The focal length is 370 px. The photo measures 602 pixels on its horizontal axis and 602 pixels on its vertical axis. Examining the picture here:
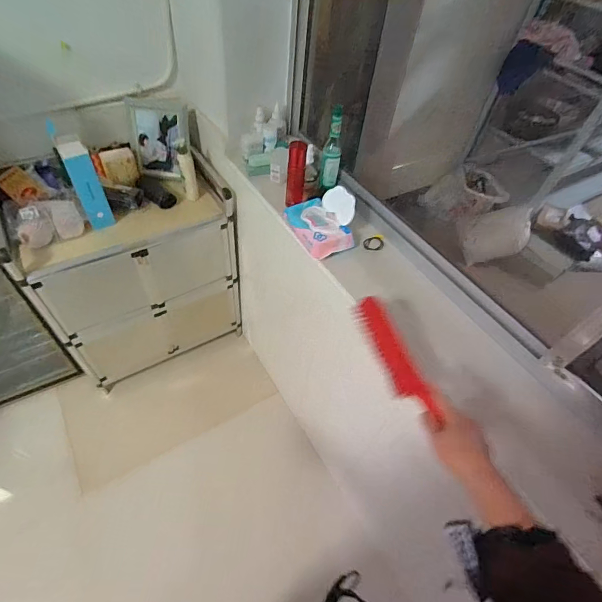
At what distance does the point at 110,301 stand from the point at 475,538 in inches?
47.15

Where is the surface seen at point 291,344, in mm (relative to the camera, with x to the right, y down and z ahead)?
(-35, 165, 1409)

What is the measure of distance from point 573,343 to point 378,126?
1730 millimetres

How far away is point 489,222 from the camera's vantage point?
7.538ft

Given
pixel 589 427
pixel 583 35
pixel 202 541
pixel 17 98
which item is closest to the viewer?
pixel 589 427

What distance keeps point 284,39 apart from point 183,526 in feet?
5.010

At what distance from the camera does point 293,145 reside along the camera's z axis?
2.956 ft

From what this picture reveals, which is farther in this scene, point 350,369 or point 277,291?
point 277,291

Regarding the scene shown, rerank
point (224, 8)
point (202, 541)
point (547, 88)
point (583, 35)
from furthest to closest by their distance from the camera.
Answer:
point (547, 88), point (583, 35), point (202, 541), point (224, 8)

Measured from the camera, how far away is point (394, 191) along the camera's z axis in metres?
2.248

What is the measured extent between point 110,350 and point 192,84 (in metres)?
0.957

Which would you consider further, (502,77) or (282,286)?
(502,77)

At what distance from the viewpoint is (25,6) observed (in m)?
0.987

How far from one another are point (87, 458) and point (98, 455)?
36mm

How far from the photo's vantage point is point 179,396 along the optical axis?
5.102 ft

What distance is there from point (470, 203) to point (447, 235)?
0.788 feet

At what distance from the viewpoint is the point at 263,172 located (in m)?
1.078

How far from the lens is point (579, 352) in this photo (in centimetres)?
64.2

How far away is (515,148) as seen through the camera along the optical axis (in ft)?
7.202

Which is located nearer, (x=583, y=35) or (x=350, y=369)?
(x=350, y=369)

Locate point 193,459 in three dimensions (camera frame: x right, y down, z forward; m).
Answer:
(-0.392, 0.578, 1.348)

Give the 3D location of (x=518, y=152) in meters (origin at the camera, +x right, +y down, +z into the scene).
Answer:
(1.286, -0.881, 2.186)

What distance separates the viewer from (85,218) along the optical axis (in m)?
1.066
